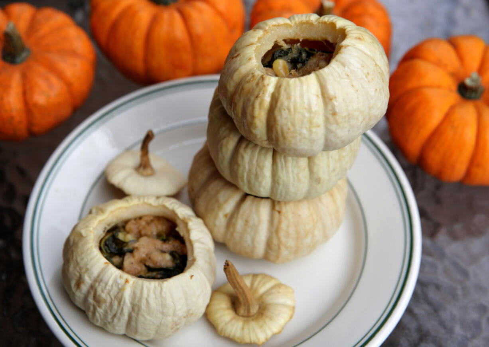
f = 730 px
To pick up the stuffed white pumpkin @ [309, 89], how wide is it across?
Approximately 87 millimetres
Judging by the image, how wide do you think the pumpkin lid @ [144, 173] is?
Approximately 51 millimetres
What's the z-distance of the pumpkin lid @ [144, 173] from the camera?
Approximately 467 millimetres
